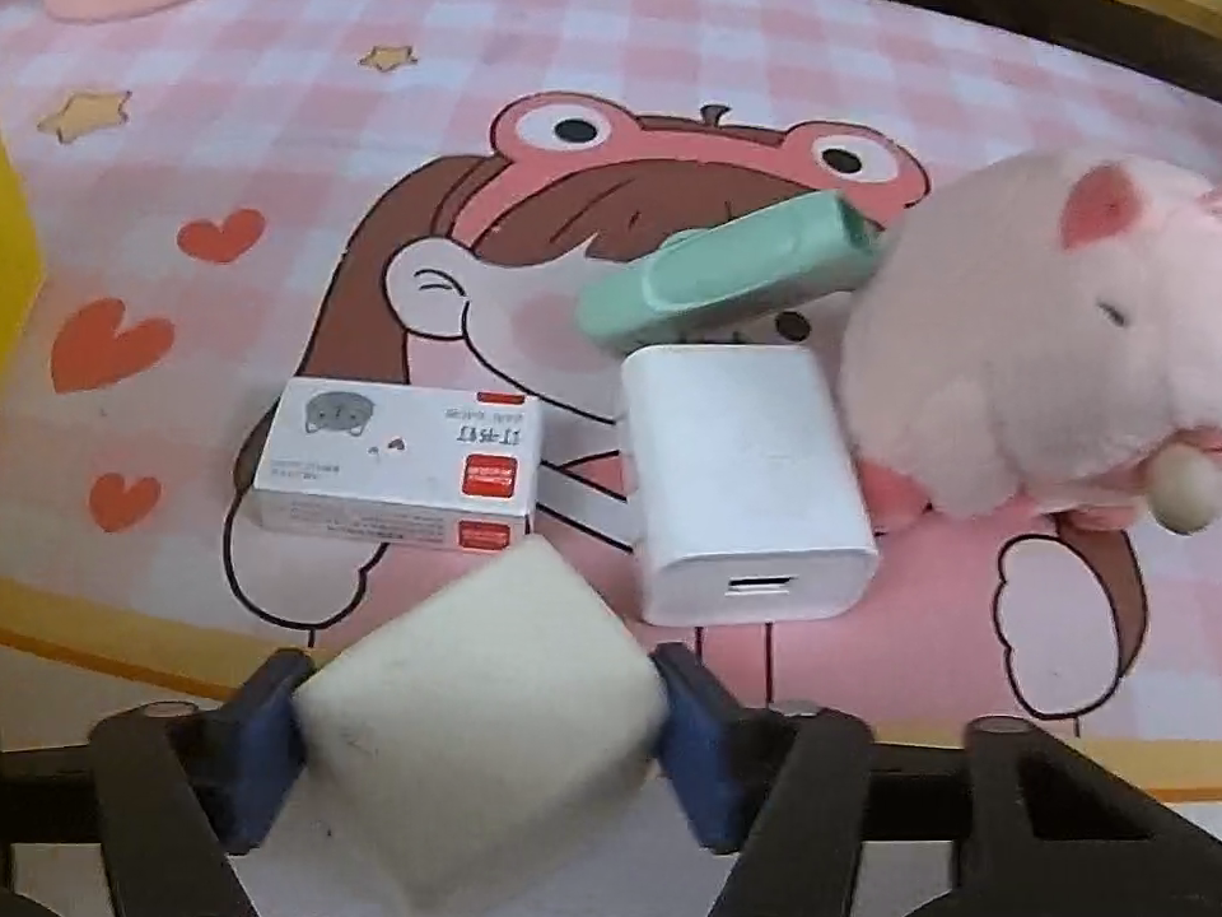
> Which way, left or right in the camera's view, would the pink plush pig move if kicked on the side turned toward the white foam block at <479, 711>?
right
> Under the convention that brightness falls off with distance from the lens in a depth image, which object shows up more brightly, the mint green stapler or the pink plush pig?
the pink plush pig
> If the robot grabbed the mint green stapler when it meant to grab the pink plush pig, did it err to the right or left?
left
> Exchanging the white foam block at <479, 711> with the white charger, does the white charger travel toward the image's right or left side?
left
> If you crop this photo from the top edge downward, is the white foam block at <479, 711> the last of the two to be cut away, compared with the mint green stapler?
yes
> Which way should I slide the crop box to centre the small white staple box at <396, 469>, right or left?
left
